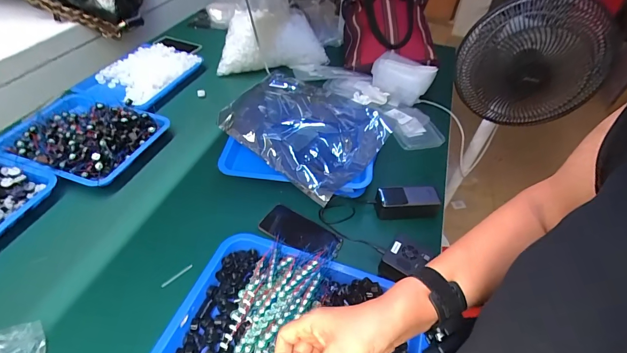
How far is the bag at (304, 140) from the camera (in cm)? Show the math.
Opposite edges: (253, 85), (363, 170)
True size ≈ 31.5 cm
Apparent size = sqrt((363 - 253)^2 + (170 - 85)^2) = 139 px
Focal length ≈ 330 px
Depth = focal length * true size / apparent size = 330 * 31.5 / 139 = 74.8 cm
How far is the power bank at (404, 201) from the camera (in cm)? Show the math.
Opposite edges: (375, 204), (441, 200)
True size ≈ 14.3 cm
Apparent size = sqrt((441 - 375)^2 + (204 - 200)^2) = 66 px
Depth = focal length * true size / apparent size = 330 * 14.3 / 66 = 71.5 cm
